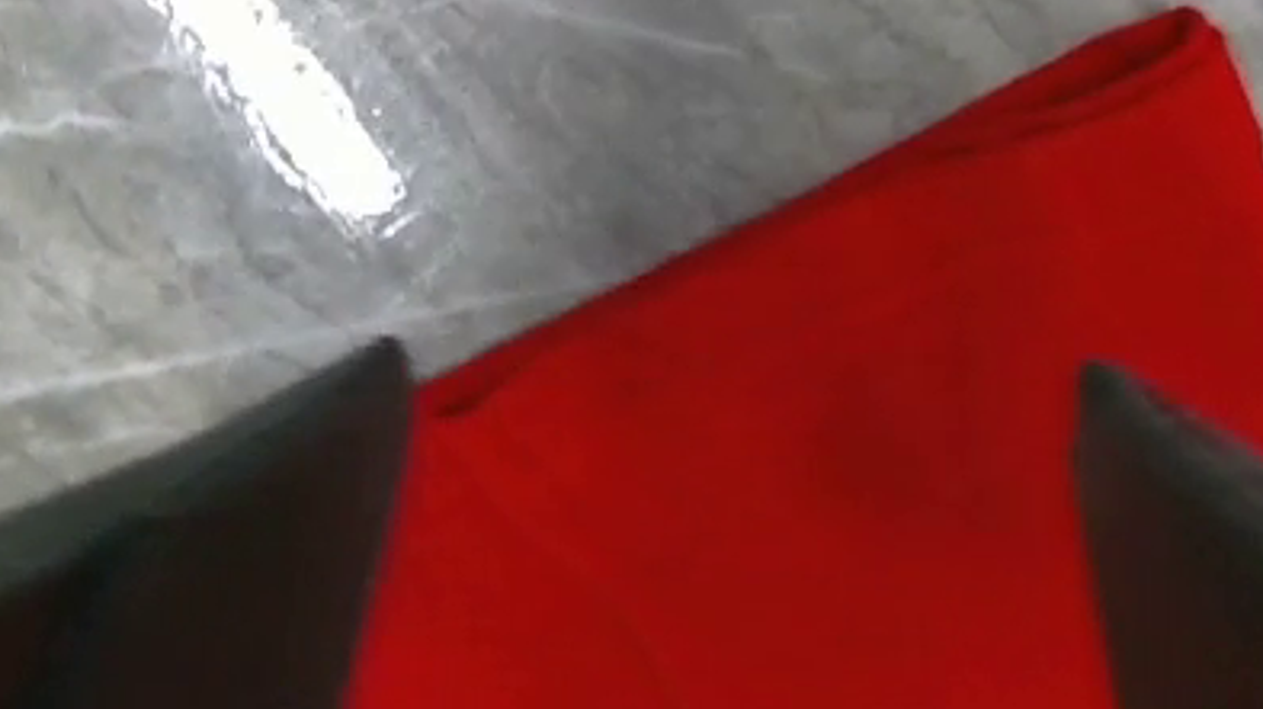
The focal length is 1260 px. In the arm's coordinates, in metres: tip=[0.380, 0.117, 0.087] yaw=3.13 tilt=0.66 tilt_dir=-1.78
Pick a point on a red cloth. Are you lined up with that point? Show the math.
Red cloth: at (732, 704)
Going straight down, the gripper lands at: (695, 233)
Gap right in the image ≈ 0.006 m
Gap up in the image ≈ -0.094 m
Image right, in the arm's axes = (cos(yaw), sin(yaw)) = (cos(3.13), sin(3.13)) = (-1.000, 0.012)
Image up, in the arm's axes = (-sin(yaw), cos(yaw)) = (-0.012, -1.000)
Move = gap right * image right + gap up * image up = 0.006 * (-1.000, 0.012) + (-0.094) * (-0.012, -1.000) = (-0.005, 0.094) m
Target = tip + move = (0.380, 0.117) + (-0.005, 0.094) = (0.375, 0.211) m
Distance to move = sqrt((-0.005)^2 + 0.094^2) = 0.094 m
Lined up (within 0.02 m)? 0.094 >= 0.02, so no
